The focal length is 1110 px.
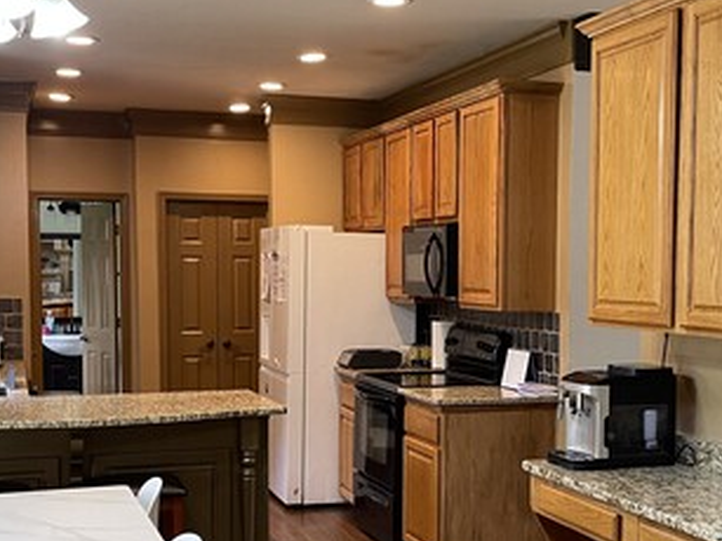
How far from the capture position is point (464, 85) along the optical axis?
20.8 feet

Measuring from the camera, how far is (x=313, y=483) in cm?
675

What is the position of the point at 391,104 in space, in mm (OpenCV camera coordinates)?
(209, -1097, 7492)

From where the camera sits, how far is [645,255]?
11.8 feet

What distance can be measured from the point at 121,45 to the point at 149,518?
326 centimetres

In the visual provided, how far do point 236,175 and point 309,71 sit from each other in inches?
82.2

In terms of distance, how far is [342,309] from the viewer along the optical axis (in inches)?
267

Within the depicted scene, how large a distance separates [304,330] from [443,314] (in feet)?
2.82

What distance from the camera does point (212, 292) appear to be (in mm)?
8508

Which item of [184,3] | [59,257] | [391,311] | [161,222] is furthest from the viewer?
[59,257]

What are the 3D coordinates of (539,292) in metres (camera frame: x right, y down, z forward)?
(0.88, 0.11, 5.43)

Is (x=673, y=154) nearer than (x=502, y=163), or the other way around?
(x=673, y=154)

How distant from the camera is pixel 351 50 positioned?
19.4ft

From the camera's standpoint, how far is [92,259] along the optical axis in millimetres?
9725

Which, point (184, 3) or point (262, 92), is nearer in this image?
point (184, 3)

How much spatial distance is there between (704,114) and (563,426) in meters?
1.24

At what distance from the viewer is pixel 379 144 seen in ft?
22.6

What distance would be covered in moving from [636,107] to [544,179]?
5.82ft

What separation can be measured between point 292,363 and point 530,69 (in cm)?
229

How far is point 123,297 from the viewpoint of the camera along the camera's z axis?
851cm

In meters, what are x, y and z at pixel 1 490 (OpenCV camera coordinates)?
(-1.49, 0.91, 4.61)

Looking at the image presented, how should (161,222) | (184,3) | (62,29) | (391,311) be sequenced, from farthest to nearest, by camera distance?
(161,222), (391,311), (184,3), (62,29)

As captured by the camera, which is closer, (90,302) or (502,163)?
(502,163)
